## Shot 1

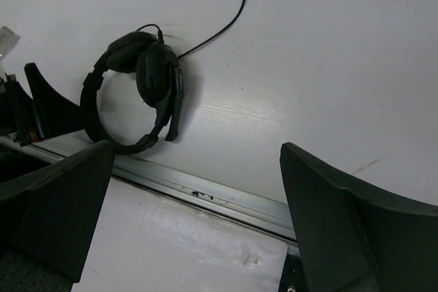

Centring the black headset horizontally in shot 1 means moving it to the right.
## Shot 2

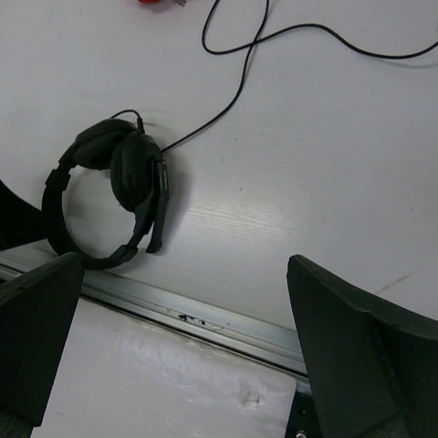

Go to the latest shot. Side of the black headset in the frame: left.
